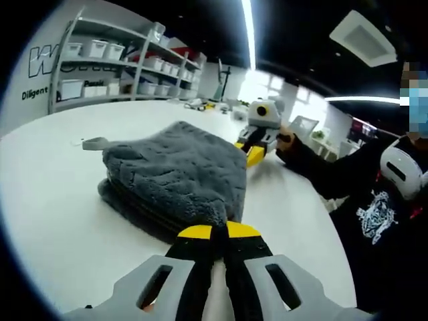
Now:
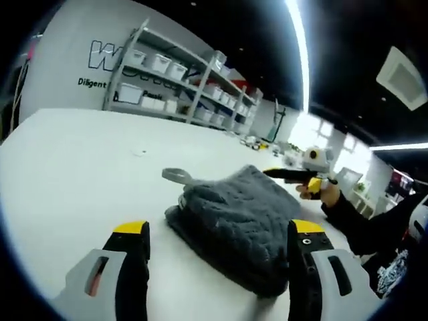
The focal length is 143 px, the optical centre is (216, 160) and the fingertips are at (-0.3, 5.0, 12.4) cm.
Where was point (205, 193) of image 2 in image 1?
[121, 153]
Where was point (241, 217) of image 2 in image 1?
[159, 170]
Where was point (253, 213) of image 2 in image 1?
[177, 164]
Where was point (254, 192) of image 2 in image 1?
[182, 145]
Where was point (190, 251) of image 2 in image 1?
[126, 222]
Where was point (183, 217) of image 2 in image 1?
[110, 187]
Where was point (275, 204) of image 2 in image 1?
[206, 153]
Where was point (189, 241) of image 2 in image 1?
[121, 210]
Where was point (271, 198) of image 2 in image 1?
[202, 148]
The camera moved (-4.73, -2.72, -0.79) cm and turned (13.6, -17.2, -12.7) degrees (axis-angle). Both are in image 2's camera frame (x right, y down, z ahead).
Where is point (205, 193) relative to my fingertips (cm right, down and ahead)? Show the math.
Same point in image 1: (121, 153)
Lens distortion: too large to triangulate
Estimated depth: about 14.4 cm
Right of the camera: about -1.1 cm
Down from the camera: about 3.5 cm
Offset = (right, down, depth) - fingertips = (-1.1, 3.5, 14.4) - (-0.3, 5.0, 12.4) = (-0.8, -1.5, 2.0) cm
Would the fingertips close on that exact spot? no
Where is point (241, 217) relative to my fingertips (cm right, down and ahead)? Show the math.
Same point in image 1: (159, 170)
Lens distortion: too large to triangulate
Estimated depth: about 13.7 cm
Right of the camera: about 2.6 cm
Down from the camera: about 5.9 cm
Offset = (right, down, depth) - fingertips = (2.6, 5.9, 13.7) - (-0.3, 5.0, 12.4) = (2.9, 0.9, 1.3) cm
Would the fingertips close on that exact spot? maybe
